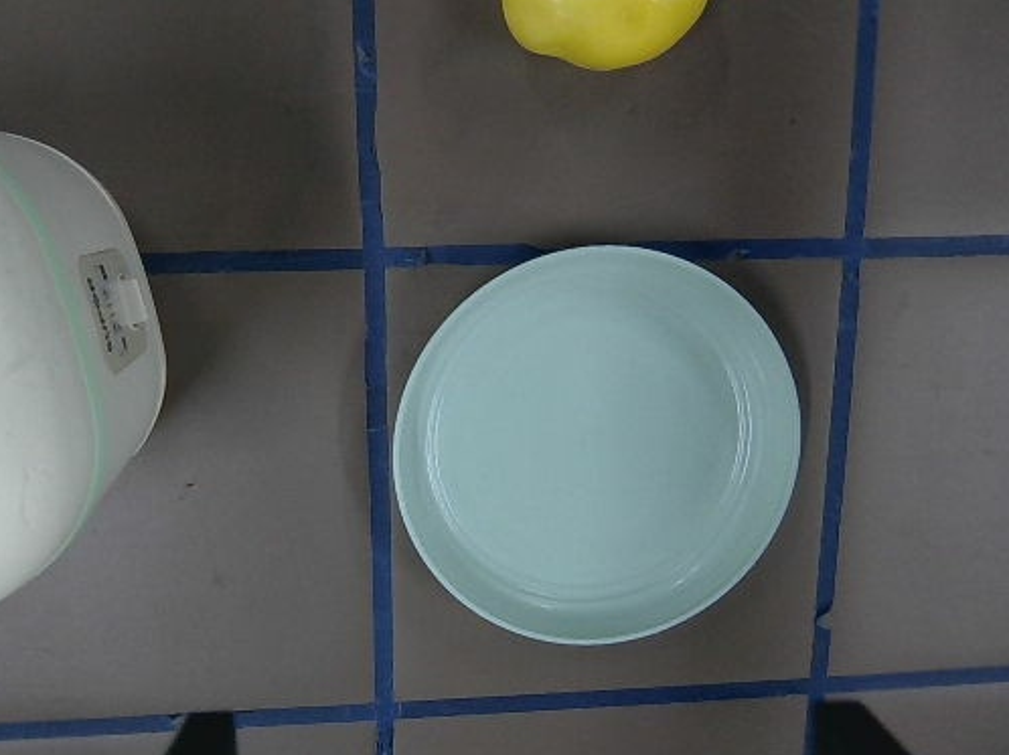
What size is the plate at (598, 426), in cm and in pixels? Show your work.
Physical size ≈ 20.2 cm
Edge pixels: (394, 445), (799, 445)
Size in pixels = 799 − 394 = 405 px
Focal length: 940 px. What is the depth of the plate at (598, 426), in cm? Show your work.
Distance from the camera = focal length × physical size ÷ size in pixels = 940 × 20.2 ÷ 405 = 46.9 cm
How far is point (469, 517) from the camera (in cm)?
46.9
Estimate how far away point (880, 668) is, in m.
0.521
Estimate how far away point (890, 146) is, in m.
0.460
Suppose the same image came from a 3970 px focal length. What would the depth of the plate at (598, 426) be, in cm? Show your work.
Distance from the camera = focal length × physical size ÷ size in pixels = 3970 × 20.2 ÷ 405 = 198.0 cm
